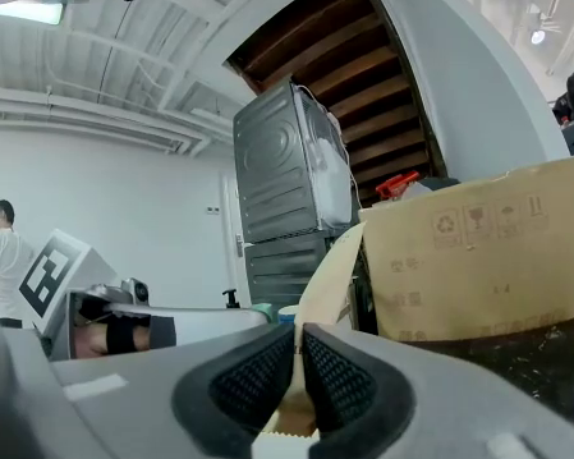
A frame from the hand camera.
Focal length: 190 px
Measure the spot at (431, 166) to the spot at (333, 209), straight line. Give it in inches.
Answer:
around 68.2 in
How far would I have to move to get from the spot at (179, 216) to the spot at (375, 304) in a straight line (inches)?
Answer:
around 94.1 in
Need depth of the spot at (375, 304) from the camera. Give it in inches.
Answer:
around 15.4 in
